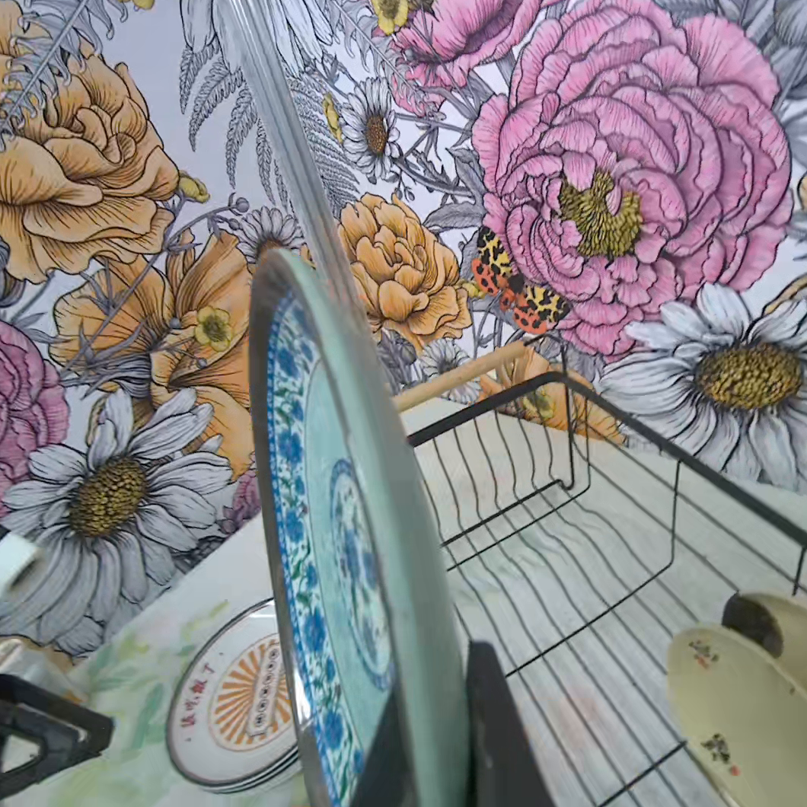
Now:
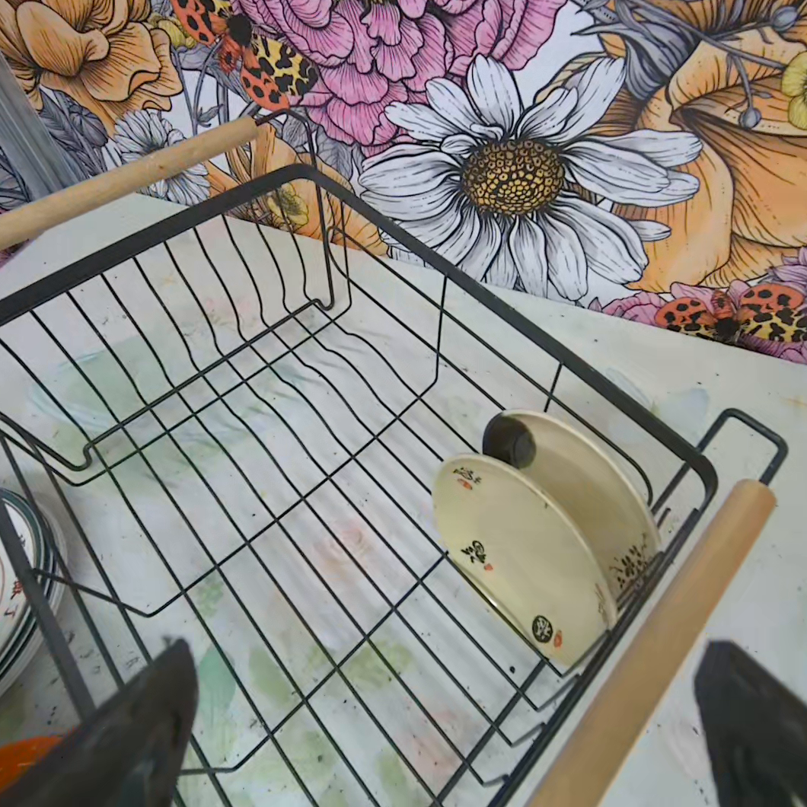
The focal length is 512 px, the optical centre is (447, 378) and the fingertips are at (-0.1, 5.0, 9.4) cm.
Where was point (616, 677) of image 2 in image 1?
out of view
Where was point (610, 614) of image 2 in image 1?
out of view
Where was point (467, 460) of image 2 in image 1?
[702, 631]
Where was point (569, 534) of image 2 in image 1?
out of view
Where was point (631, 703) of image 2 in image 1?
out of view
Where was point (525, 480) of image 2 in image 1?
[765, 657]
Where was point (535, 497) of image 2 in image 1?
[778, 678]
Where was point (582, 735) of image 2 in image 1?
out of view
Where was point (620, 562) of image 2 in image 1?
out of view
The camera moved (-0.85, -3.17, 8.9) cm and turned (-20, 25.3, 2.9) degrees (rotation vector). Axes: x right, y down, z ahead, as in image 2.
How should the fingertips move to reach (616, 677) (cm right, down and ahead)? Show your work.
Same point in image 1: out of view, so can't triangulate
Depth ≈ 19.9 cm
Right of the camera ≈ 6.6 cm
Down from the camera ≈ 10.8 cm
Offset = (right, down, depth) - fingertips = (6.6, 10.8, 19.9) - (-0.1, 5.0, 9.4) = (6.7, 5.8, 10.5) cm
Would closing now pinch that exact spot? no
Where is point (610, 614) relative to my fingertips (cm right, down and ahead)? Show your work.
Same point in image 1: out of view, so can't triangulate
Depth ≈ 28.8 cm
Right of the camera ≈ 9.2 cm
Down from the camera ≈ 12.4 cm
Offset = (right, down, depth) - fingertips = (9.2, 12.4, 28.8) - (-0.1, 5.0, 9.4) = (9.3, 7.4, 19.4) cm
Would closing now pinch that exact spot? no
